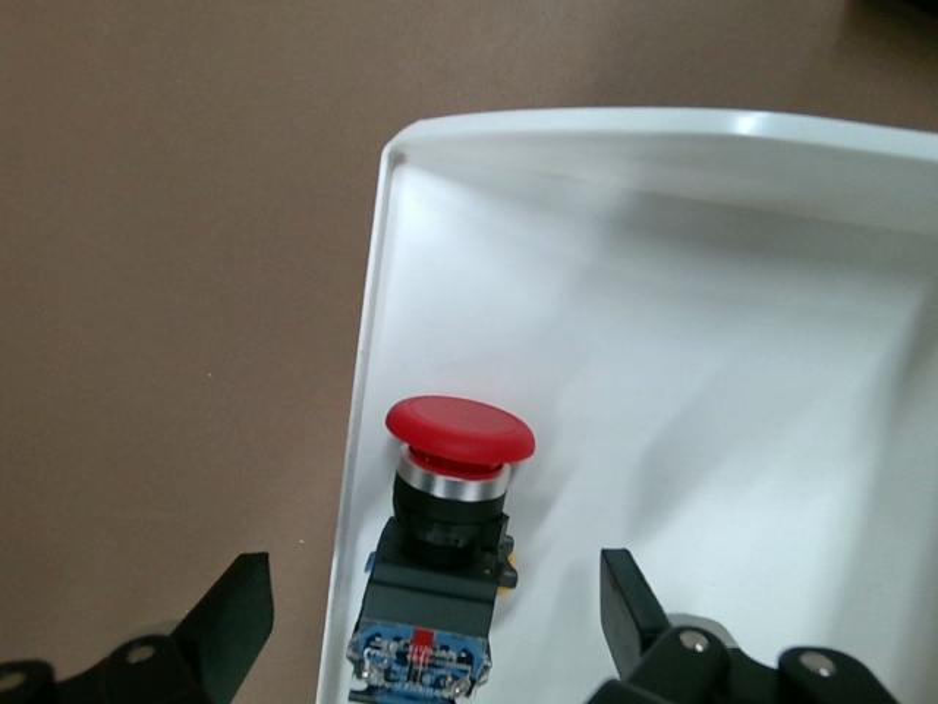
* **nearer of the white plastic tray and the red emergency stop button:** The red emergency stop button.
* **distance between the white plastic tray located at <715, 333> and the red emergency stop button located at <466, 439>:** 7.6 centimeters.
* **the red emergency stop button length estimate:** 3.6 centimeters.
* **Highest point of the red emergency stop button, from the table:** 18.4 centimeters.
